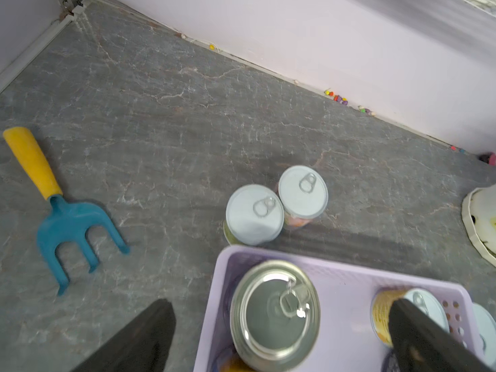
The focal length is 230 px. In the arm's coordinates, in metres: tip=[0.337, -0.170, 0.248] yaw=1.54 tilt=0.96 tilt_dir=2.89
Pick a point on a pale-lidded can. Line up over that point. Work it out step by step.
Pale-lidded can: pixel (276, 302)
Where the gripper would land: (236, 305)
Offset right in the image ≈ 0.036 m
Offset up in the image ≈ 0.003 m
Image right, in the arm's axes = (cos(yaw), sin(yaw)) = (cos(1.54), sin(1.54)) = (0.031, 1.000)
Image up, in the arm's axes = (-sin(yaw), cos(yaw)) = (-1.000, 0.031)
Move = offset right × image right + offset up × image up = 0.036 × (0.031, 1.000) + 0.003 × (-1.000, 0.031) = (-0.002, 0.036) m
Target = tip + move = (0.337, -0.170) + (-0.002, 0.036) = (0.335, -0.134) m
Length of the move = √((-0.002)² + 0.036²) = 0.036 m
Lined up before the move (within 0.02 m)? 0.036 ≥ 0.02, so no
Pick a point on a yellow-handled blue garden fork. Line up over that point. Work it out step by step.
Yellow-handled blue garden fork: pixel (64, 226)
Where the gripper would land: (236, 305)
Offset right in the image ≈ -0.198 m
Offset up in the image ≈ 0.080 m
Image right, in the arm's axes = (cos(yaw), sin(yaw)) = (cos(1.54), sin(1.54)) = (0.031, 1.000)
Image up, in the arm's axes = (-sin(yaw), cos(yaw)) = (-1.000, 0.031)
Move = offset right × image right + offset up × image up = -0.198 × (0.031, 1.000) + 0.080 × (-1.000, 0.031) = (-0.086, -0.196) m
Target = tip + move = (0.337, -0.170) + (-0.086, -0.196) = (0.251, -0.366) m
Length of the move = √((-0.086)² + (-0.196)²) = 0.214 m
Lined up before the move (within 0.02 m)? 0.214 ≥ 0.02, so no
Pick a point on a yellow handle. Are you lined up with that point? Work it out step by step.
Yellow handle: pixel (20, 139)
Where the gripper would land: (236, 305)
Offset right in the image ≈ -0.272 m
Offset up in the image ≈ 0.176 m
Image right, in the arm's axes = (cos(yaw), sin(yaw)) = (cos(1.54), sin(1.54)) = (0.031, 1.000)
Image up, in the arm's axes = (-sin(yaw), cos(yaw)) = (-1.000, 0.031)
Move = offset right × image right + offset up × image up = -0.272 × (0.031, 1.000) + 0.176 × (-1.000, 0.031) = (-0.184, -0.267) m
Target = tip + move = (0.337, -0.170) + (-0.184, -0.267) = (0.153, -0.437) m
Length of the move = √((-0.184)² + (-0.267)²) = 0.324 m
Lined up (within 0.02 m)? 0.324 ≥ 0.02, so no
